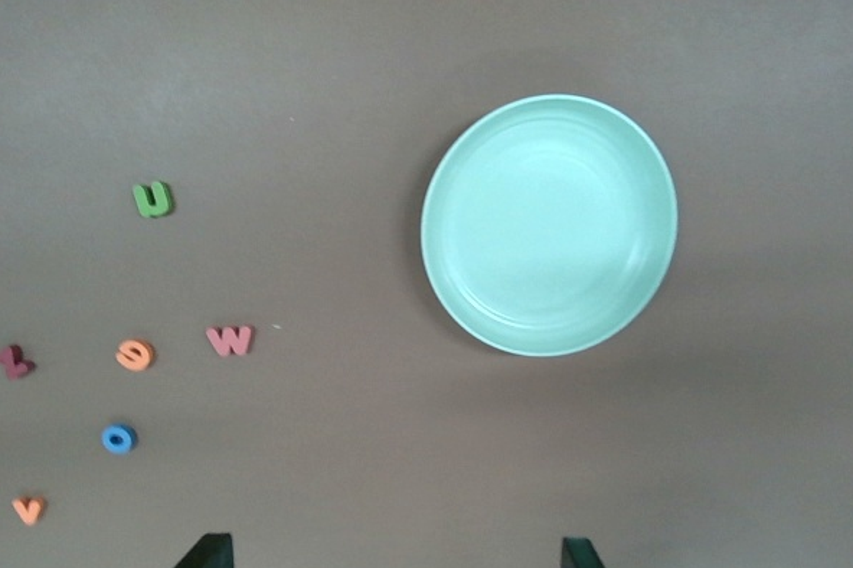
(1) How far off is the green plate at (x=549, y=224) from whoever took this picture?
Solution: Around 44.8 centimetres
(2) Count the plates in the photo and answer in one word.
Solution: One
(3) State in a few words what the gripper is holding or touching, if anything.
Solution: Nothing
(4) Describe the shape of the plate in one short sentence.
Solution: The plate is round.
